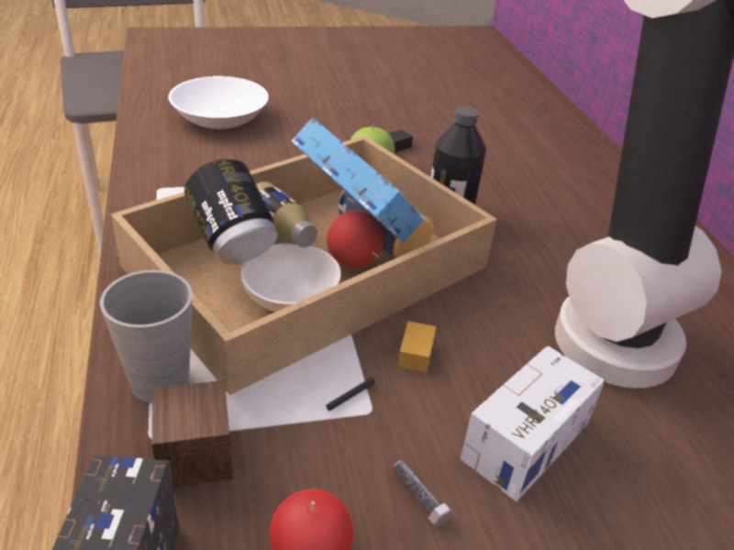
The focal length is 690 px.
[INFO] greater camera distance (the bottle near <461, 155>, the bowl near <218, 101>): The bowl.
[INFO] the box near <359, 180> / the bottle near <461, 155> distance: 17.5 cm.
[INFO] pixel <563, 317> or pixel <613, 186> in front: Pixel <563, 317>.
[INFO] measured distance pixel <701, 116> to the bowl near <218, 101>: 83.6 cm.
